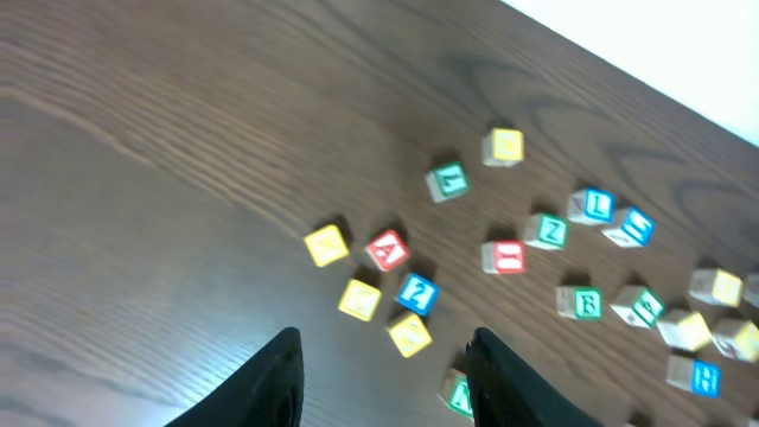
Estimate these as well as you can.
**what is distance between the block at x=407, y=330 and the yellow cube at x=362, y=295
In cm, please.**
5.2

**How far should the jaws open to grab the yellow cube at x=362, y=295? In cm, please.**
3.2

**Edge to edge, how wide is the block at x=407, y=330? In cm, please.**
3.1

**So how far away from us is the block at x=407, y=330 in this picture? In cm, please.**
35.5

